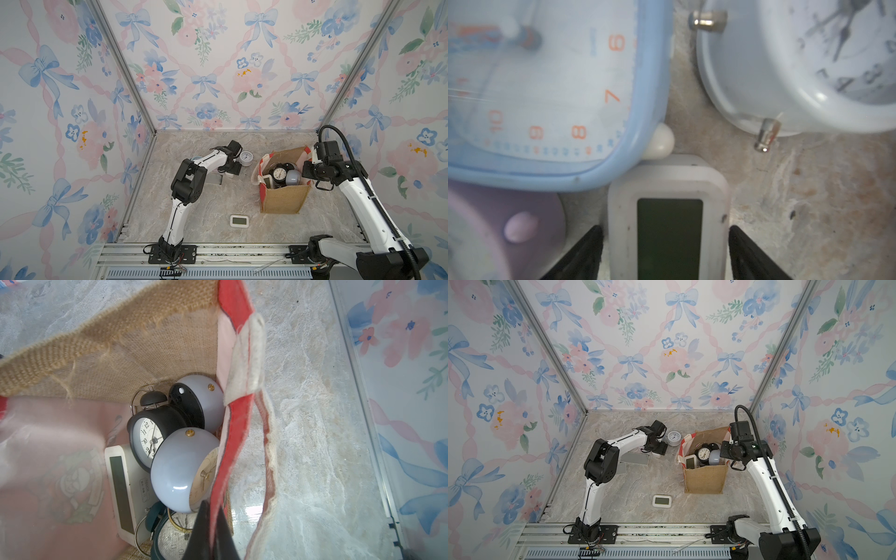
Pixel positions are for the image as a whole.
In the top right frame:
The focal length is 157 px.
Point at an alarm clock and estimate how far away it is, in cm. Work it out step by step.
Position in the image: (668, 218)
Opposite edges: (608, 217), (728, 217)
Apparent size = 728 − 608 = 120 px
Real size ≈ 5.2 cm
Distance from the camera = focal length × real size / apparent size = 157 × 5.2 / 120 = 6.8 cm
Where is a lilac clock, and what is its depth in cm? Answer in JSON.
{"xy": [484, 230], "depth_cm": 5.8}
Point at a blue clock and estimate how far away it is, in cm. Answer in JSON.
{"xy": [544, 84], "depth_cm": 5.3}
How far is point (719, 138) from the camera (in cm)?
9.4
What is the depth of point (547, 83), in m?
0.05
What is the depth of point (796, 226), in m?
0.10
